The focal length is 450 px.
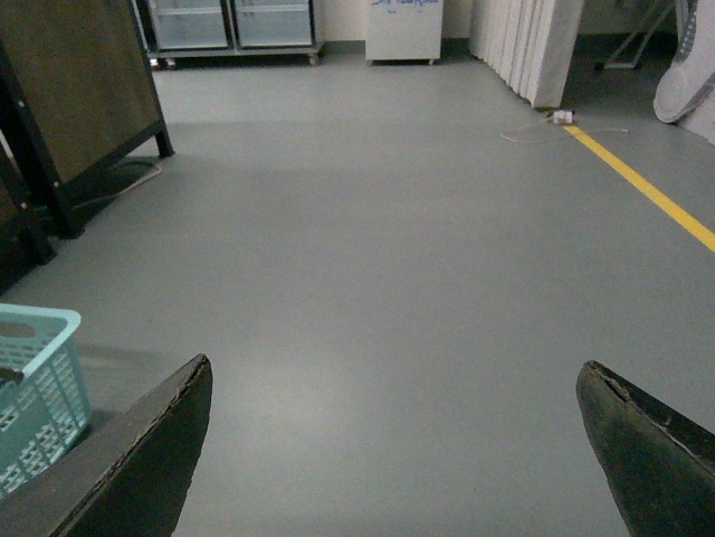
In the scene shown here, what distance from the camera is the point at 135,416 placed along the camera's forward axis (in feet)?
0.25

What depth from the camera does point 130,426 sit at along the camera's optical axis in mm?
73

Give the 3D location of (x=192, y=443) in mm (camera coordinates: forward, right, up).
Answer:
(88, -33, -34)

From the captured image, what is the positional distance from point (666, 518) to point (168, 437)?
8.7 cm

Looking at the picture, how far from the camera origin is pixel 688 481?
0.07 meters

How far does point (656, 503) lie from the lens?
77mm

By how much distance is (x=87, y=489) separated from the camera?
6.1cm

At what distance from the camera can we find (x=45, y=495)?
0.199 feet

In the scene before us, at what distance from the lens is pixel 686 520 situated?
0.233ft

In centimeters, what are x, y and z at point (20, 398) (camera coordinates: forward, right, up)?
(55.7, -42.6, -15.8)

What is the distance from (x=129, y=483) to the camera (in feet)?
0.22

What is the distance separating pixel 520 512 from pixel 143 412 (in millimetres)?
627

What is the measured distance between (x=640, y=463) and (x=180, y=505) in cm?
8.6
